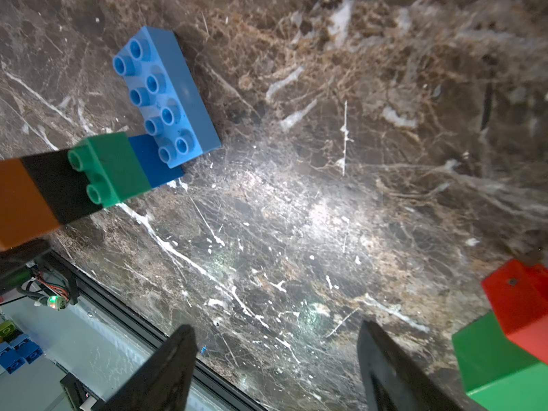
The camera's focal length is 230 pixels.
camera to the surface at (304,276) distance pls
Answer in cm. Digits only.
16.6
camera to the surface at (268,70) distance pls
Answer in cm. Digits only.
12.0
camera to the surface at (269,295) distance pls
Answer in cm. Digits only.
19.0
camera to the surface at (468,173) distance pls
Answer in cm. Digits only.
10.2
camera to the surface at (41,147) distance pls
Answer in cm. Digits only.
23.8
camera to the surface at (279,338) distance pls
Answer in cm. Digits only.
20.8
